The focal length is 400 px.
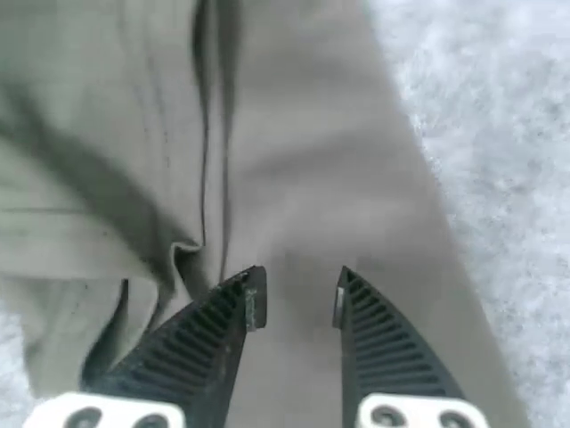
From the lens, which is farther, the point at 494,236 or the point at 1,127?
the point at 494,236

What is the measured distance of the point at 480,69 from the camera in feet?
0.43

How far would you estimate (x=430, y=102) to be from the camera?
134 millimetres

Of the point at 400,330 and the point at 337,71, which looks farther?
the point at 337,71

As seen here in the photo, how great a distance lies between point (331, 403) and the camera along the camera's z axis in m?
0.16

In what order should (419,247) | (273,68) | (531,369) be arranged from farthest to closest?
(531,369) > (419,247) > (273,68)

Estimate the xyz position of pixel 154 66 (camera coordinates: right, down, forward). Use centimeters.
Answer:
(-4.3, -4.5, 12.3)

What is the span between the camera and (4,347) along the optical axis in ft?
0.49

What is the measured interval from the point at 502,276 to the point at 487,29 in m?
0.09

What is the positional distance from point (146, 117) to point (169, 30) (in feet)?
0.09

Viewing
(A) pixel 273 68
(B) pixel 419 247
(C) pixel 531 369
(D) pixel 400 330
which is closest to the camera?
(D) pixel 400 330

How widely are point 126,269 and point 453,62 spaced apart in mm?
129

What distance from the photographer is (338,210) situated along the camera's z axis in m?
0.14

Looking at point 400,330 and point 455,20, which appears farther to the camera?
point 455,20

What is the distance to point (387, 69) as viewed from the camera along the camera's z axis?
0.13 meters

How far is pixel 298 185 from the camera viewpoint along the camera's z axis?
0.14 metres

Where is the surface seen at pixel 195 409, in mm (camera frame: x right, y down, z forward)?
(-19, 38, 78)

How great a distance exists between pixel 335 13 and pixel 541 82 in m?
0.07

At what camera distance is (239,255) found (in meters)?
0.14

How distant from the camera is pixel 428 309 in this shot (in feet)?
0.50

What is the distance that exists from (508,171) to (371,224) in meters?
0.05

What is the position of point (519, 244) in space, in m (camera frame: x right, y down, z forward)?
(0.087, 0.012, 0.155)

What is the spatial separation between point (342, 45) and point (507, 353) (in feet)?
0.47
